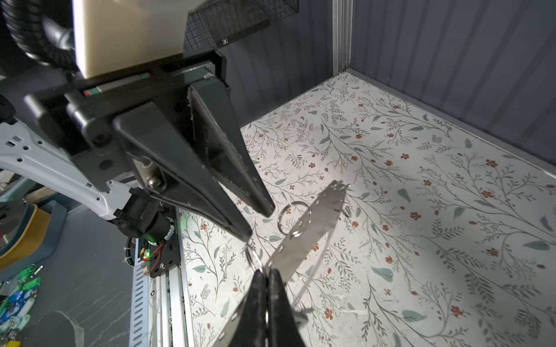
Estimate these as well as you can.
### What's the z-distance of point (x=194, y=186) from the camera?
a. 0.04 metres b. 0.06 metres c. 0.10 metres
c

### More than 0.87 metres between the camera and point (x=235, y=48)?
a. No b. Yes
a

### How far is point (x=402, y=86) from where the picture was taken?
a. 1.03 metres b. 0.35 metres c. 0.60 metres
c

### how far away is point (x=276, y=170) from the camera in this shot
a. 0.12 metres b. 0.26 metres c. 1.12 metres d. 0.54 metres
d

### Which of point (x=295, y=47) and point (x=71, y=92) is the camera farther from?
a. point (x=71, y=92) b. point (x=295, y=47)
b

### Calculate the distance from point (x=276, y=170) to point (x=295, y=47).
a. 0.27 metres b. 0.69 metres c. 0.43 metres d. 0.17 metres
c

